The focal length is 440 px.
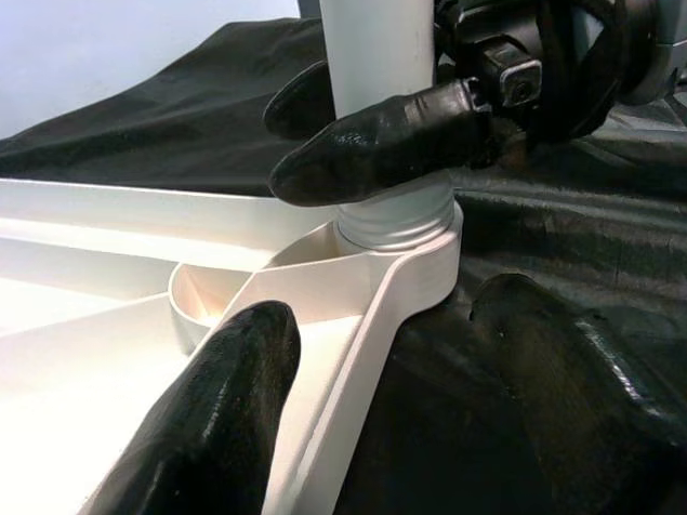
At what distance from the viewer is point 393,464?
0.139 metres

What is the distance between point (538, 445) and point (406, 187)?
0.107 meters

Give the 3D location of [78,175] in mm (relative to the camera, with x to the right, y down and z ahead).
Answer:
(-243, -75, 399)

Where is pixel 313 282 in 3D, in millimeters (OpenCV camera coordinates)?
(-12, 11, 179)

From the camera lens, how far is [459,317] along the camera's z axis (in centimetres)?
18.7

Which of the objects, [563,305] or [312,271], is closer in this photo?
[563,305]

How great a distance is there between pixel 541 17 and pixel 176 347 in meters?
0.189

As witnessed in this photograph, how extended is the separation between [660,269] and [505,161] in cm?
9.5

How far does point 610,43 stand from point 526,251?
9.7 centimetres

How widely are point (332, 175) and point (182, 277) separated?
3.68 inches

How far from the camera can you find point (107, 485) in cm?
5.5

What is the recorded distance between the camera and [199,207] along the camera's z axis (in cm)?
23.7

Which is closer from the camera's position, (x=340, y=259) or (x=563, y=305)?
(x=563, y=305)

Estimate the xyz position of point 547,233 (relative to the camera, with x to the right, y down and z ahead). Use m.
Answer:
(0.101, -0.012, 0.215)

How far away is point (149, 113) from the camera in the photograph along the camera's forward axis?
1.522 ft

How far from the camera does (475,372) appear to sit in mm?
163

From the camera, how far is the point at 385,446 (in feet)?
0.474

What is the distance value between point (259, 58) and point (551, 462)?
1.617 feet

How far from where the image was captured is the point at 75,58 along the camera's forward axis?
53.8cm

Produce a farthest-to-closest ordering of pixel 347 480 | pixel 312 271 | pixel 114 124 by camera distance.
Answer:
1. pixel 114 124
2. pixel 312 271
3. pixel 347 480

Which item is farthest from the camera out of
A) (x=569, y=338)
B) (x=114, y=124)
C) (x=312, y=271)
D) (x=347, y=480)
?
(x=114, y=124)

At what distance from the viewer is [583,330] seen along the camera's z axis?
0.068m

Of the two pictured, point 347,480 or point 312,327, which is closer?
point 347,480
